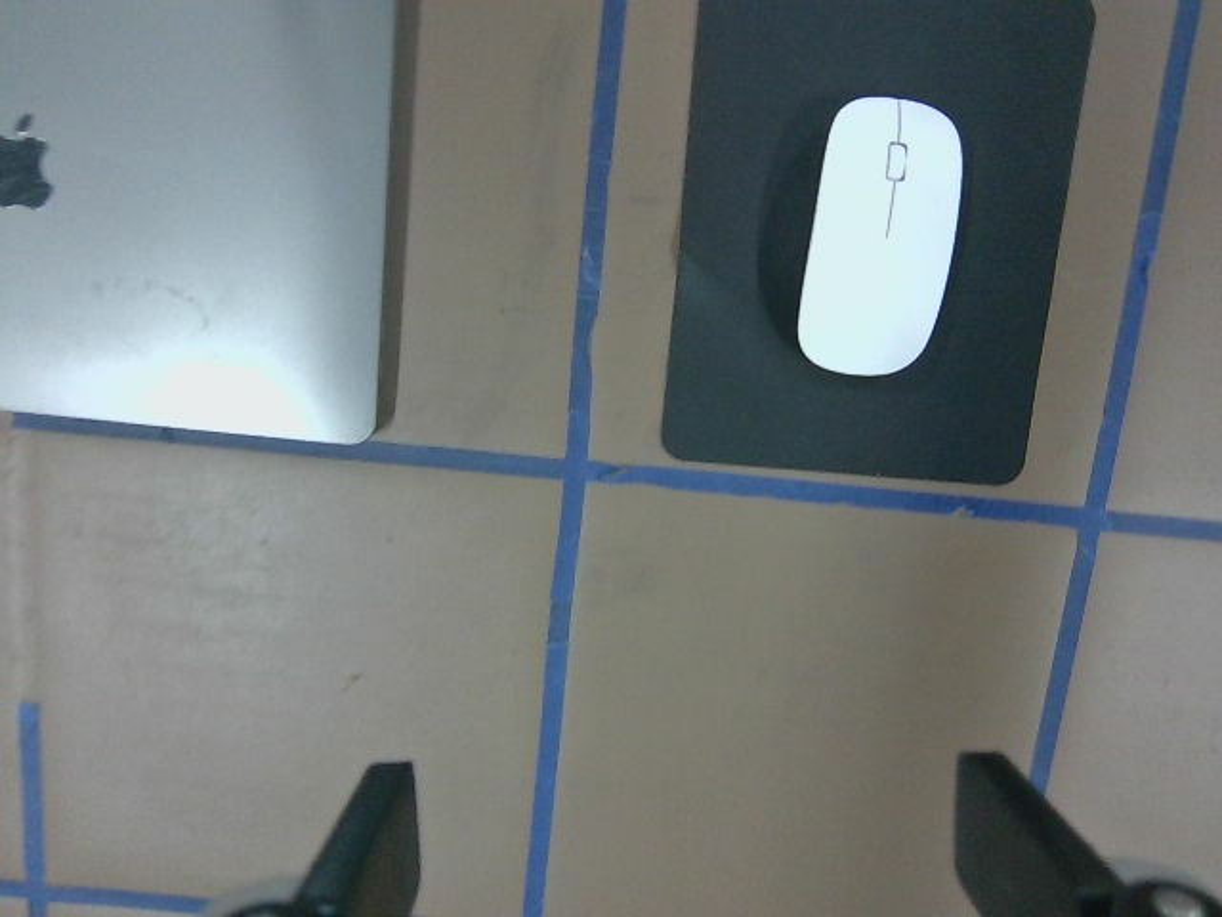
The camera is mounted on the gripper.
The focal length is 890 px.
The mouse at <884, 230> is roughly 60 mm across.
